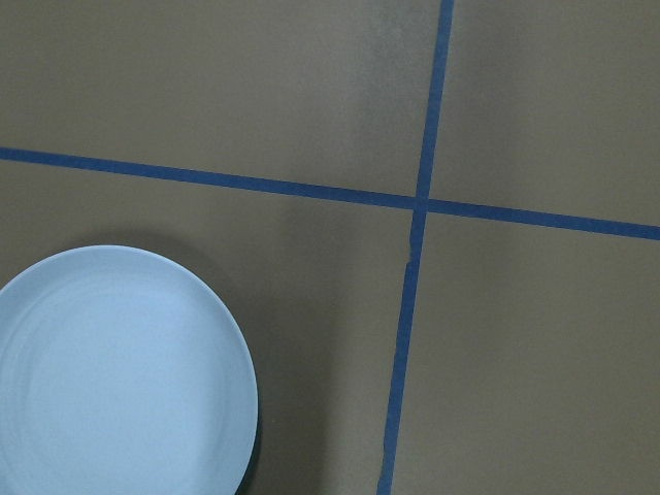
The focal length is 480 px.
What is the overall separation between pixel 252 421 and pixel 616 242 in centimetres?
30.1

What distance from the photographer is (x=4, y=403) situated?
0.362 m

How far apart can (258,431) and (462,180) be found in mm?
249

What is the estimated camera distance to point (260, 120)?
0.382 metres

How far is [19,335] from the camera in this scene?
1.197ft

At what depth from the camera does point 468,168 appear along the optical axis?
1.210 feet

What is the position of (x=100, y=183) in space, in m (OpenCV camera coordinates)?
(-0.186, -0.051, 0.386)

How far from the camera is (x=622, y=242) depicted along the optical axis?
357mm

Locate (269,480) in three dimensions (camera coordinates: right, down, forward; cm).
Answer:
(-4.6, 17.8, 36.0)

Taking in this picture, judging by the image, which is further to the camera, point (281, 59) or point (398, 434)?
point (281, 59)

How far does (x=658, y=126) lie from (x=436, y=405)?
272 millimetres

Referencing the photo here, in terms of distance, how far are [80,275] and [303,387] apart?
191mm

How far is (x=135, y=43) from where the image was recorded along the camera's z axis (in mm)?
393

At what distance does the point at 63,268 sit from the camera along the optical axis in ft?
1.179

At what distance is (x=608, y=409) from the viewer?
349 mm

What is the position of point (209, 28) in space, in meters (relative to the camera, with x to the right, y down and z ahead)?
(-0.099, -0.179, 0.391)

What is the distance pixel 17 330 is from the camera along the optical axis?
1.195ft

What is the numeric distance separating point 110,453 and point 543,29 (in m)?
0.470

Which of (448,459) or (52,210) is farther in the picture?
(52,210)

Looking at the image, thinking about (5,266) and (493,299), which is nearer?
(493,299)

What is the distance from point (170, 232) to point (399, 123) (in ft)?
0.661
